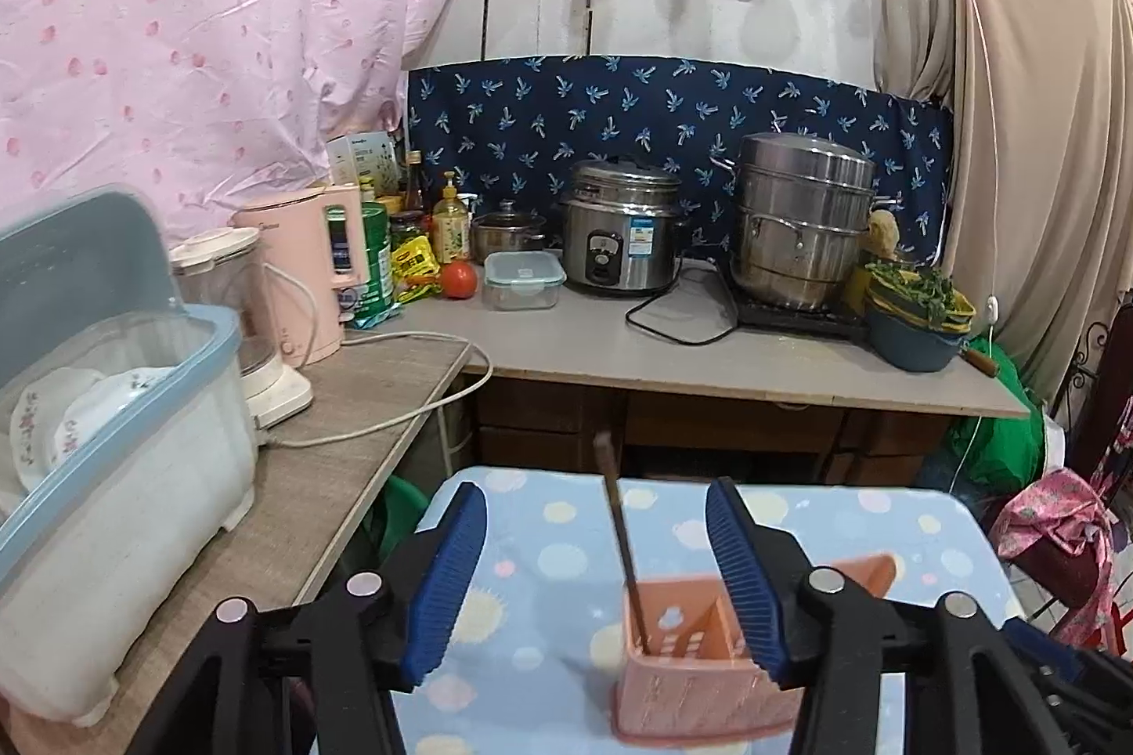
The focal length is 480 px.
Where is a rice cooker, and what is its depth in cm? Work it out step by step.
Pixel: (621, 225)
Endpoints: (617, 295), (626, 163)
Apparent size = sqrt((626 - 617)^2 + (295 - 163)^2) = 132 px
Physical size: about 26.8 cm
Distance = focal length * physical size / apparent size = 480 * 26.8 / 132 = 97.5 cm
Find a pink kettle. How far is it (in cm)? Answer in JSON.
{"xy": [309, 268], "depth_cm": 58.2}
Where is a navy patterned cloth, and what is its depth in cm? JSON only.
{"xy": [670, 104], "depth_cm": 102.5}
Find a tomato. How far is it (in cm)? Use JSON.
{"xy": [458, 280], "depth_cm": 92.0}
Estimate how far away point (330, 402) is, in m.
0.543
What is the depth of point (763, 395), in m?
0.693
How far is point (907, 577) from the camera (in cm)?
39.7
